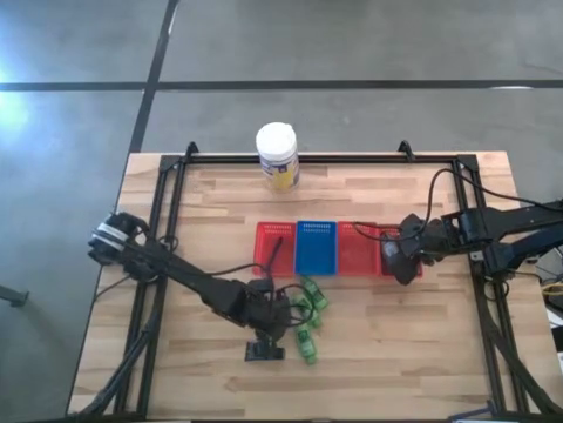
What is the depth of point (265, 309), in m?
0.789
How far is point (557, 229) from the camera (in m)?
0.782
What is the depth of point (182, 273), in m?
0.698
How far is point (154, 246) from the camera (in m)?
0.668
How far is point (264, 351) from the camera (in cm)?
86.1
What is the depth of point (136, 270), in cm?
88.1
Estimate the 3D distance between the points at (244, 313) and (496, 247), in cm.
61.0
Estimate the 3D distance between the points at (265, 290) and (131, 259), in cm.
35.8
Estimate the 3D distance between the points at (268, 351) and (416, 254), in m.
0.406
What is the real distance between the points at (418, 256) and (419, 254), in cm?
1.0
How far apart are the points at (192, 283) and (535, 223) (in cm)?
64.3
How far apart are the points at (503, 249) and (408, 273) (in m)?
0.263
